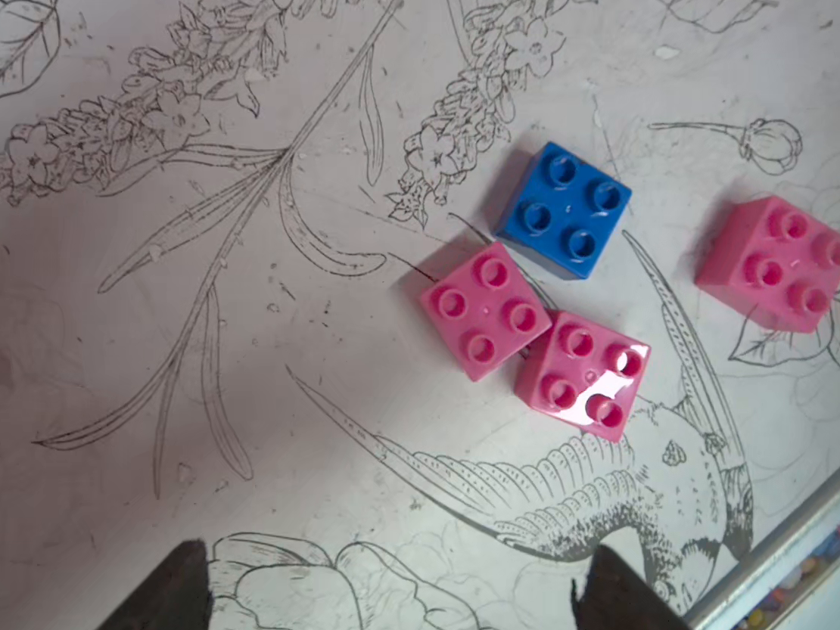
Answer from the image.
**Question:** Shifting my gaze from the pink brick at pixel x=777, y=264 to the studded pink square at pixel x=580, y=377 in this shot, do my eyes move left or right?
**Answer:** left

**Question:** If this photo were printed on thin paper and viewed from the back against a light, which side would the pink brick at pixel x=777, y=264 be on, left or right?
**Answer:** left

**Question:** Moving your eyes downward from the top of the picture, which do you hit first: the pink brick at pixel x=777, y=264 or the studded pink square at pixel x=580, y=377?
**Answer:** the pink brick

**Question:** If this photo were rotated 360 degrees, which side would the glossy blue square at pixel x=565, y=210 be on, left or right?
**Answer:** right

